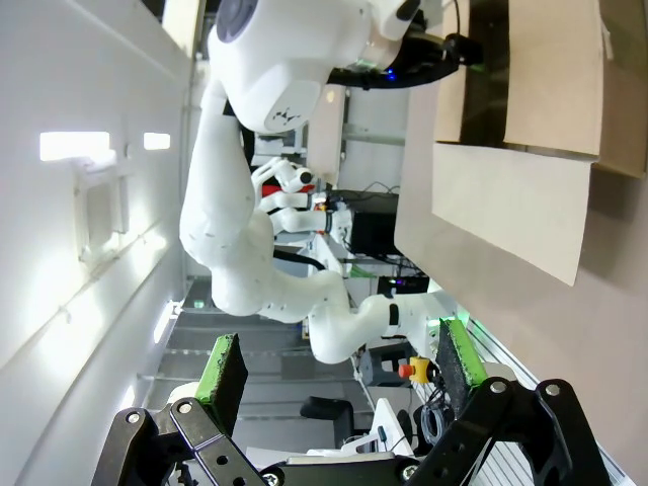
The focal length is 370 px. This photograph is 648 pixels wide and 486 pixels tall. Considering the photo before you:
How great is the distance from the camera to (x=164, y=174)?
13.807 ft

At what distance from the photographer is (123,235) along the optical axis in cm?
303.6

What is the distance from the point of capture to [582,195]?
283 mm

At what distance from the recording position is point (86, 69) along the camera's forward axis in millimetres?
2071

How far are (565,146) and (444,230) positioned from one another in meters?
0.469

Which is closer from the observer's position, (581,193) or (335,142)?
(581,193)

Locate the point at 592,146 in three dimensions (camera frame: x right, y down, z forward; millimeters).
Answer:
(243, -94, 263)

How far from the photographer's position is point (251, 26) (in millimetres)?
273

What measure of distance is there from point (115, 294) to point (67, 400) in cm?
116.2

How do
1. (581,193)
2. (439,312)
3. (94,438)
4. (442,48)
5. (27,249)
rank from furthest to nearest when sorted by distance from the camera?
(94,438) > (27,249) > (439,312) > (442,48) > (581,193)

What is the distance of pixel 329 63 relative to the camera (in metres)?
0.330

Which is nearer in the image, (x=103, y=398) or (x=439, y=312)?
(x=439, y=312)

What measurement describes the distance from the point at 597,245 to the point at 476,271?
0.284 meters

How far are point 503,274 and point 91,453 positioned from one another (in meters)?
3.089

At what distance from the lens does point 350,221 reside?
6.126 ft

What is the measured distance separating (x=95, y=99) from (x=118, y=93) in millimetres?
450

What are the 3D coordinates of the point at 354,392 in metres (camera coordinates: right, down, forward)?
(0.304, 1.449, 3.572)

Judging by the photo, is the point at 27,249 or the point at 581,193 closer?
the point at 581,193

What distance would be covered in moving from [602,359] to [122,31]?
143.85 inches

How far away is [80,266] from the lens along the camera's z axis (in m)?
2.258

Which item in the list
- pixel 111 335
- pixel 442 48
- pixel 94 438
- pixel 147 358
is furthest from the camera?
pixel 147 358

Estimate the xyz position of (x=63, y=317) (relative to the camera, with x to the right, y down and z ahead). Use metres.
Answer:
(-1.750, 0.452, 2.009)

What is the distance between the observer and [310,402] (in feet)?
8.810
